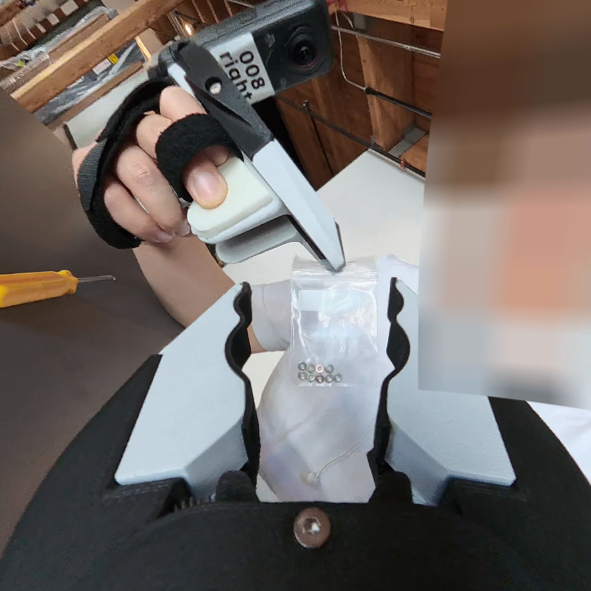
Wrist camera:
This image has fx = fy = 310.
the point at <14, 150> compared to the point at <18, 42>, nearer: The point at <14, 150>.
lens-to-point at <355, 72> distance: 343.3 cm.
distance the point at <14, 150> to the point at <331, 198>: 311.8 cm.
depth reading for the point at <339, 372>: 13.8 cm.
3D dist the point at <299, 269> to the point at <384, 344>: 20.7 cm.
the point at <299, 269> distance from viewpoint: 14.6 cm.
